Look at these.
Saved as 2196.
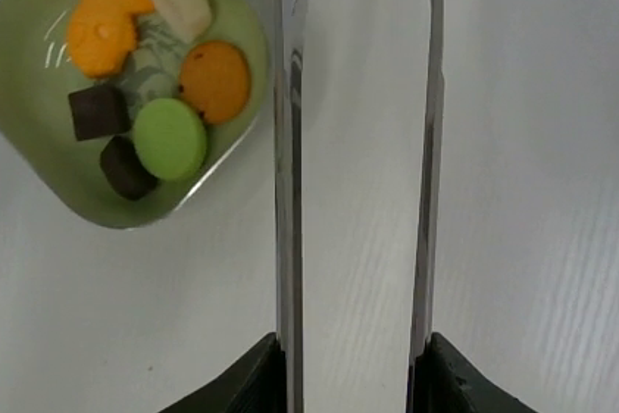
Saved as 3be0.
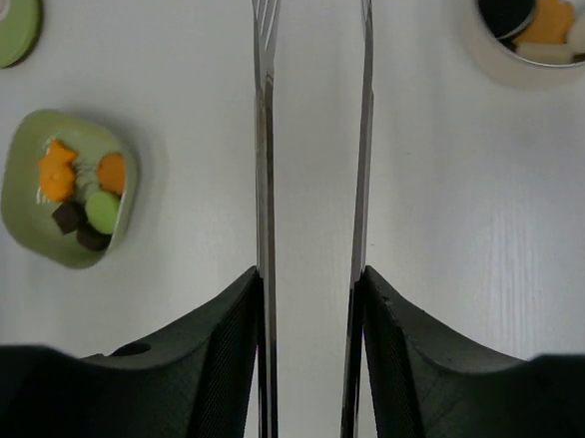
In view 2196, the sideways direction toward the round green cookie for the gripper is left.
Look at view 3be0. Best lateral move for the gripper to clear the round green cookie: right.
